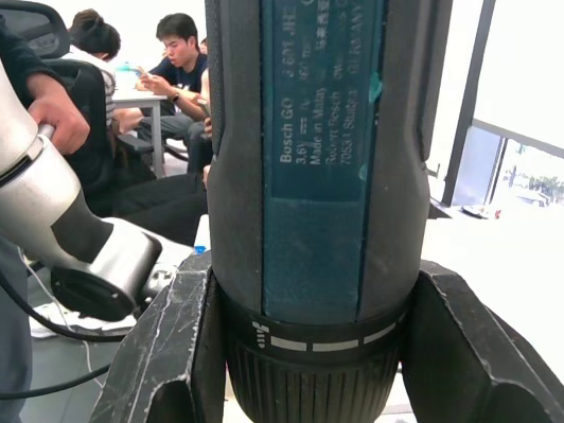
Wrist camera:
> What is the depth separation between the screwdriver located at (312, 175) and the spot at (43, 201), the farther of the two? Measure in inches.
About 7.9in.
> Estimate the camera's range to the spot at (408, 150). Measure in inches.
That's 2.4in.
> What's the range from the camera to the spot at (212, 315)? Measure in inches.
2.8in from the camera.
